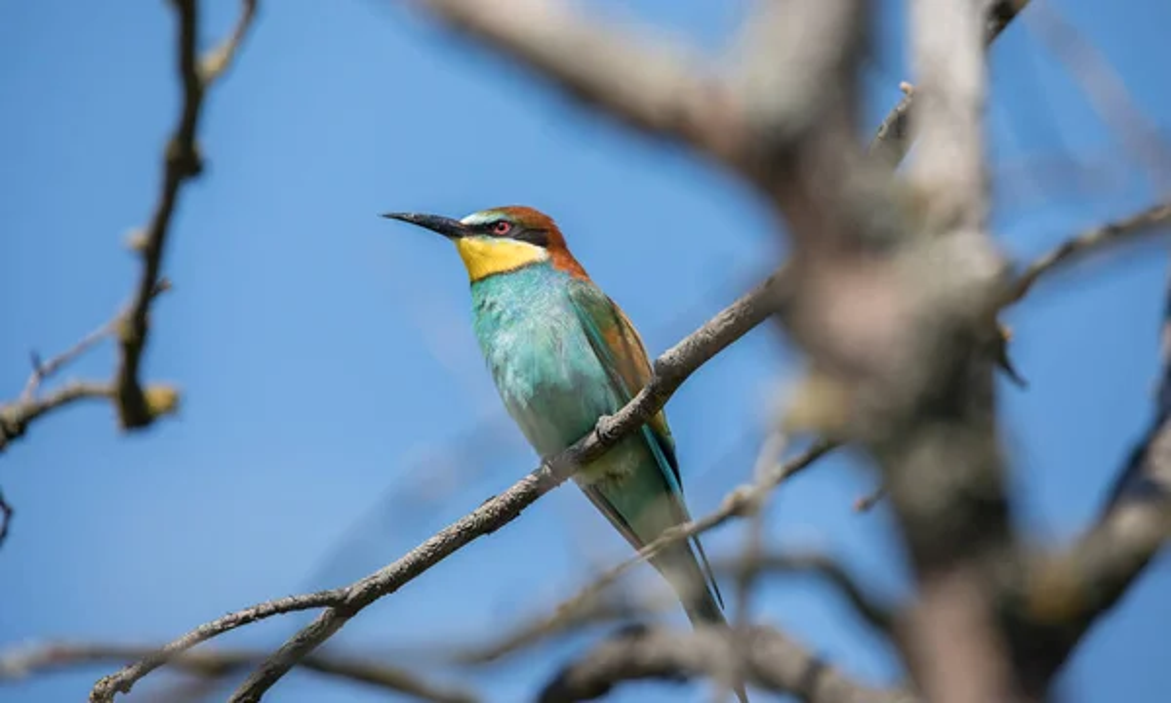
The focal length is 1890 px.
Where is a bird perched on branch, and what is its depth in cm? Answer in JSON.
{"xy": [574, 379], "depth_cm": 76.2}
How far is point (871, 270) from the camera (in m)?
0.373
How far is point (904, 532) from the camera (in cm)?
37.6
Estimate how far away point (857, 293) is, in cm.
37.2
